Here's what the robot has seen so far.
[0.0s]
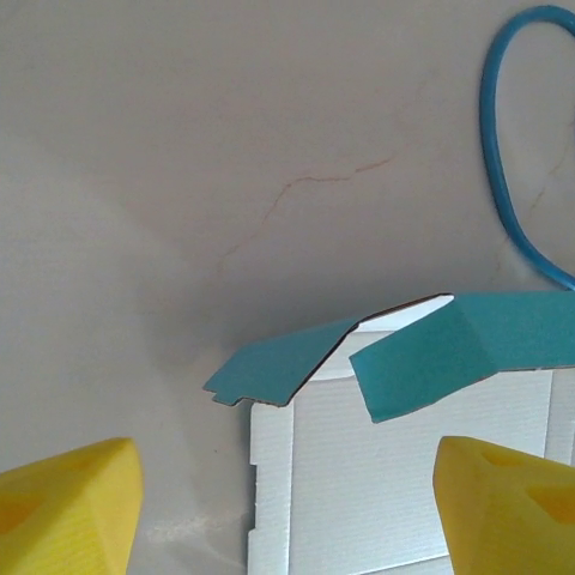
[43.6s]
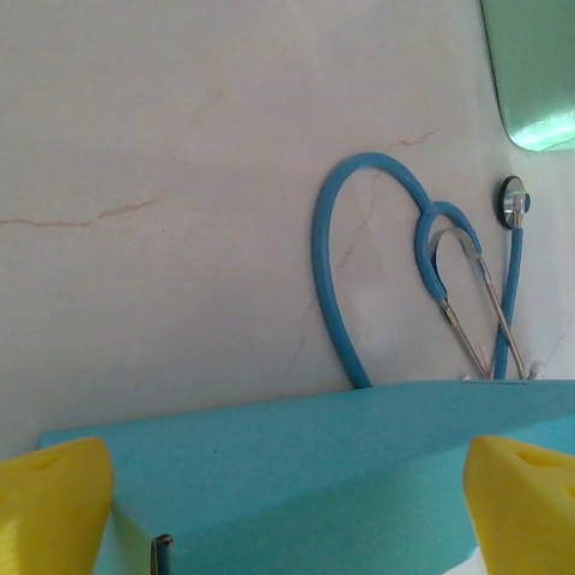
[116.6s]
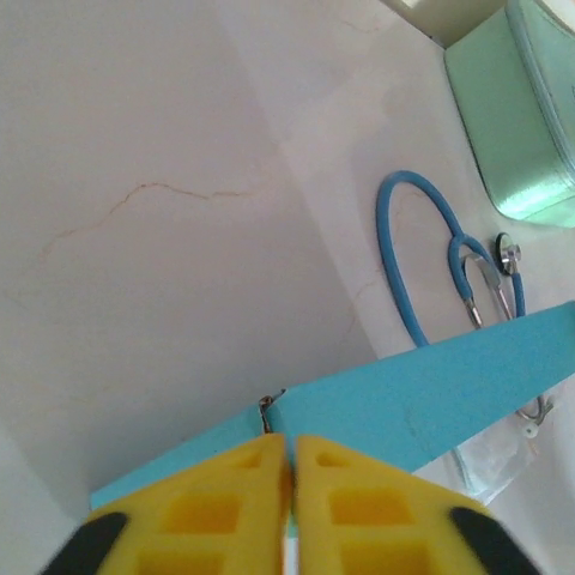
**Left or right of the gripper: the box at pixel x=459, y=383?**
Right.

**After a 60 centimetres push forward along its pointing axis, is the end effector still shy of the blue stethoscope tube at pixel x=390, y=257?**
No.

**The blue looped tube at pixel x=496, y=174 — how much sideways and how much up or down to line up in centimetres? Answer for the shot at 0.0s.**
Right by 13.9 centimetres, up by 0.5 centimetres.

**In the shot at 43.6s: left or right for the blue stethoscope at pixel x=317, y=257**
Right.

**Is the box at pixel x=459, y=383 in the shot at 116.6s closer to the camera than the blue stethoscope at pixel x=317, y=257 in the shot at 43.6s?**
Yes.

